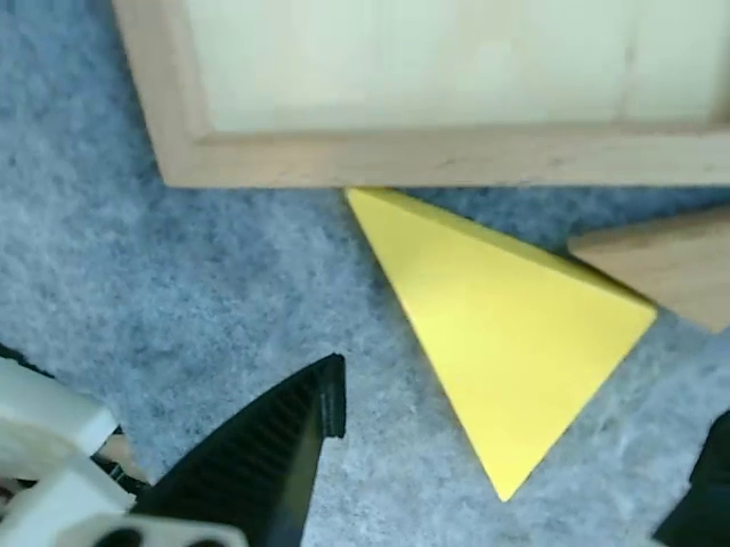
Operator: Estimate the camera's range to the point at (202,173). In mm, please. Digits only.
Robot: 107
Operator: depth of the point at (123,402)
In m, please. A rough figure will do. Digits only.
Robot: 0.15
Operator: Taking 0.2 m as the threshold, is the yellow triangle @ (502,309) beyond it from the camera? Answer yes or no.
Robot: No.
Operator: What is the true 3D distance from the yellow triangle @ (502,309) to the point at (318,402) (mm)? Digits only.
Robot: 44
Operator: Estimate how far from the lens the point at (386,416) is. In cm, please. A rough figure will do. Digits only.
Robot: 14
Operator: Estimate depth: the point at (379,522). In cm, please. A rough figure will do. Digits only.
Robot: 17
